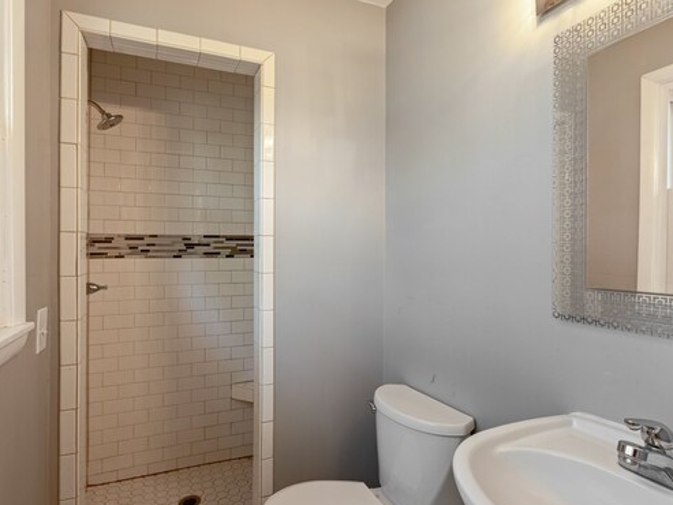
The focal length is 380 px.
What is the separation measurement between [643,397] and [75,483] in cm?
173

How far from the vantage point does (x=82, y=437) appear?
1.37 m

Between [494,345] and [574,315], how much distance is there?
11.3 inches

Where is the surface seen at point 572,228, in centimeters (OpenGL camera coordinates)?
(61, 6, -102)

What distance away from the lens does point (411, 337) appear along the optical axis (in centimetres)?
164

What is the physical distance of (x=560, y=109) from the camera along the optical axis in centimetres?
104

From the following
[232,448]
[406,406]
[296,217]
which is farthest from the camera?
[232,448]

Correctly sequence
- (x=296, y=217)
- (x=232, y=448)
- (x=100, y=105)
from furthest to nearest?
(x=232, y=448), (x=100, y=105), (x=296, y=217)

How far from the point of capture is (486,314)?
1.27m

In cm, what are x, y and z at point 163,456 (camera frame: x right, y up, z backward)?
(-103, -121, -224)

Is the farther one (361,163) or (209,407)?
(209,407)

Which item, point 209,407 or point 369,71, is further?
point 209,407

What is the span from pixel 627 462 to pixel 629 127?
0.72 meters

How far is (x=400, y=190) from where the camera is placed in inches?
67.9

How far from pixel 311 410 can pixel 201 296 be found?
3.37 feet

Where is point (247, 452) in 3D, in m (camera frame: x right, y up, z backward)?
(-0.57, -1.28, -2.44)

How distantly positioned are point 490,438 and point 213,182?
6.57ft

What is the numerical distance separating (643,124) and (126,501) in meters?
2.64

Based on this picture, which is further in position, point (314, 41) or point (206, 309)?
point (206, 309)

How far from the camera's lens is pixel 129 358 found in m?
2.15

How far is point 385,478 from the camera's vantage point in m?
1.42

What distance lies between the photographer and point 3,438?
2.61ft

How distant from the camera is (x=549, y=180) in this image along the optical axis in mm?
1075
